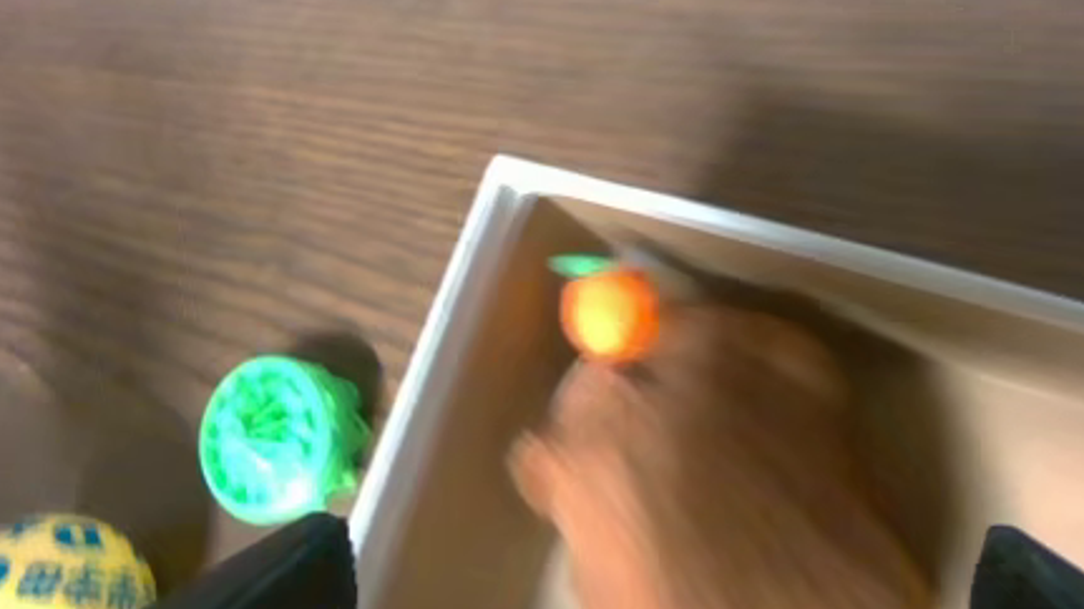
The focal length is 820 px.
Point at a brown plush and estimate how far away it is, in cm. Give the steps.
Location: (750, 590)
Edges: (579, 601), (868, 505)
Size in the image = sqrt((868 - 579)^2 + (601 - 505)^2) = 305 px
Actual size ≈ 6.3 cm
Depth = focal length * actual size / size in the image = 820 * 6.3 / 305 = 16.9 cm
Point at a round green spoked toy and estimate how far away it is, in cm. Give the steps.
Location: (282, 426)
Edges: (259, 525), (303, 359)
Size in the image = sqrt((303 - 259)^2 + (525 - 359)^2) = 172 px
Actual size ≈ 5.4 cm
Depth = focal length * actual size / size in the image = 820 * 5.4 / 172 = 25.7 cm
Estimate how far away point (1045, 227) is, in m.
0.227
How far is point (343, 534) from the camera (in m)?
0.098
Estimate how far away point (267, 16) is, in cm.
33.5
